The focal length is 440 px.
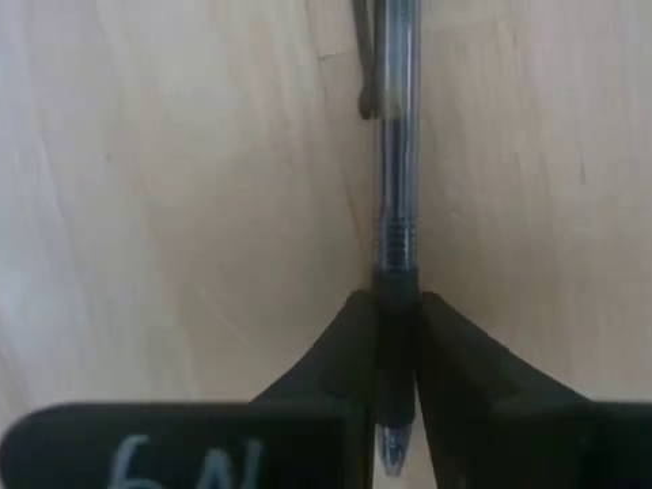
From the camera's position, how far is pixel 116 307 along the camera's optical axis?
0.10m

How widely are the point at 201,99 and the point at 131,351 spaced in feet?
0.19

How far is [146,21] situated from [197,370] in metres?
0.07

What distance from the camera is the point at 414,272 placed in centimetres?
8.6

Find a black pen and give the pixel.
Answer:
(395,136)

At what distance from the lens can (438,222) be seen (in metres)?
0.08

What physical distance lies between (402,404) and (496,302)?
0.03 metres

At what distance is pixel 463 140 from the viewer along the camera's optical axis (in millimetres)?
80

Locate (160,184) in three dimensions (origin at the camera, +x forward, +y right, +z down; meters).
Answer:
(0.091, -0.033, -0.012)

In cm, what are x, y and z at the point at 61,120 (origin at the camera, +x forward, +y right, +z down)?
(9.0, -5.3, -2.5)

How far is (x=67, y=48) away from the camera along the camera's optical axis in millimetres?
87

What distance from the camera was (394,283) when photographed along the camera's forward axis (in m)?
0.09

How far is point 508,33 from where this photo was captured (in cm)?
7.8

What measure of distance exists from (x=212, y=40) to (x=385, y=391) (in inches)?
3.01

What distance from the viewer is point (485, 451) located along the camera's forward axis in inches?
2.38
